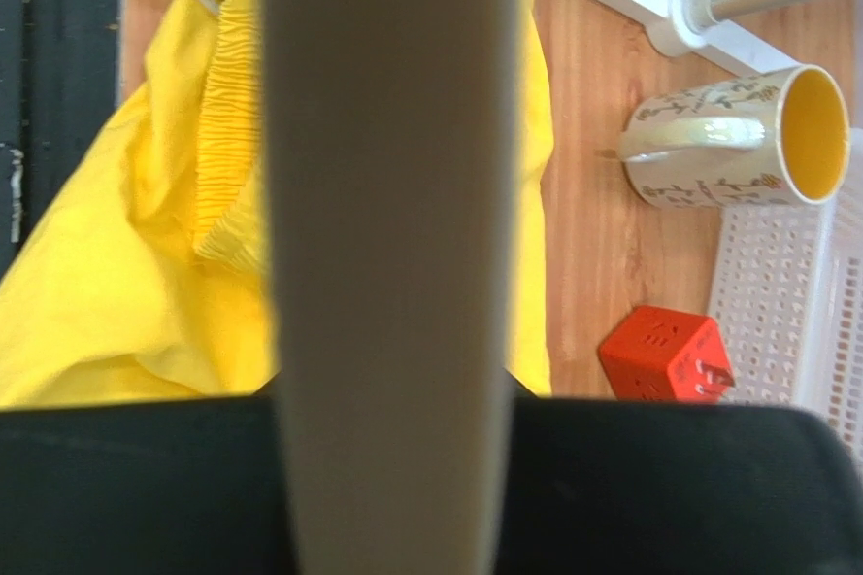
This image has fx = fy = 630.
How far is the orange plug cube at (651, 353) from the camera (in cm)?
42.5
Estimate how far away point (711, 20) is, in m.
0.46
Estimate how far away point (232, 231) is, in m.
0.27
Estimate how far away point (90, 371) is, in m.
0.24
